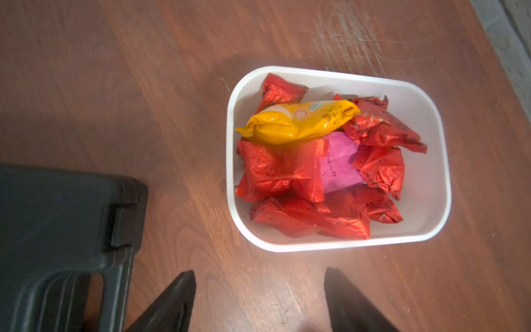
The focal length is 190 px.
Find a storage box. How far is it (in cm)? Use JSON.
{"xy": [345, 245], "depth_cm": 17.7}
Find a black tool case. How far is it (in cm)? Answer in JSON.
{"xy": [57, 230], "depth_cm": 13.7}
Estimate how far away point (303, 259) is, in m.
0.24
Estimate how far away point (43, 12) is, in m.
0.22
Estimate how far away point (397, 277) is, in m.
0.26
